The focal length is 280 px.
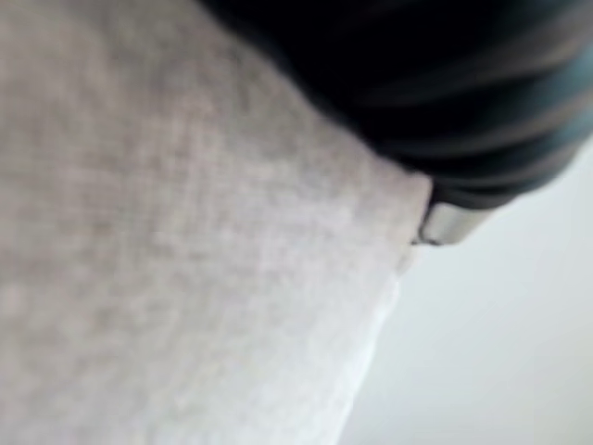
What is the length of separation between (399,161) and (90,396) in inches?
3.08

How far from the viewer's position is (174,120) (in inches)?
1.80

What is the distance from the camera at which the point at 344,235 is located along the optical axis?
0.07m

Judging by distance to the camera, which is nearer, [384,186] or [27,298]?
[27,298]

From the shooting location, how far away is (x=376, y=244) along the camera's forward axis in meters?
0.08

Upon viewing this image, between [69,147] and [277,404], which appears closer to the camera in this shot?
[69,147]

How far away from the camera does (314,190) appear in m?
0.06

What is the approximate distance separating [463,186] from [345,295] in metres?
0.04

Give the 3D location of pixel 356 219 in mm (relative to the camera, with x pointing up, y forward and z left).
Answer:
(3, 70, -13)

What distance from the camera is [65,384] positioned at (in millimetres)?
46

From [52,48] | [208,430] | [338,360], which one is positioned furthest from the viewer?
[338,360]

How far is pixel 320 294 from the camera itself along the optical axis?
7.2 cm

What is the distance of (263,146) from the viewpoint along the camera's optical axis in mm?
53

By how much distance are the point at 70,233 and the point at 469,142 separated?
68 millimetres

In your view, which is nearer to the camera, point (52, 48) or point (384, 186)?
point (52, 48)

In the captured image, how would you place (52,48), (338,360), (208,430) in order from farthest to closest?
(338,360), (208,430), (52,48)

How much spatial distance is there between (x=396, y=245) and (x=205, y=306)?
5.6 cm

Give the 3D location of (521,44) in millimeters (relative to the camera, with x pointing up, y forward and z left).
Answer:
(26, 38, -30)

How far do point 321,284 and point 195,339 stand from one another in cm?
3.1

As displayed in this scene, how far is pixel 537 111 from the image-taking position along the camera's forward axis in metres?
0.04

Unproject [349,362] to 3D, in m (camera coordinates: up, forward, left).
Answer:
(-0.043, 0.091, -0.015)

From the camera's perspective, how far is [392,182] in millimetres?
69

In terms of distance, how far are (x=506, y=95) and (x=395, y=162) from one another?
0.086 ft
